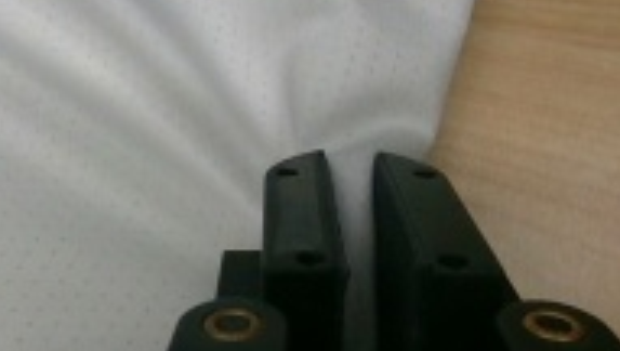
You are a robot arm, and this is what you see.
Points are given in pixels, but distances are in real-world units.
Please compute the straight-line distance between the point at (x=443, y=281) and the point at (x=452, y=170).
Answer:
4.4 centimeters
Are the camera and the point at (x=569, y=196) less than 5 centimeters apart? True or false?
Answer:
False
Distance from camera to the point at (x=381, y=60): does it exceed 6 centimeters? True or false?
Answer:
True
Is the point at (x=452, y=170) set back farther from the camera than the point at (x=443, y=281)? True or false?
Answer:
True
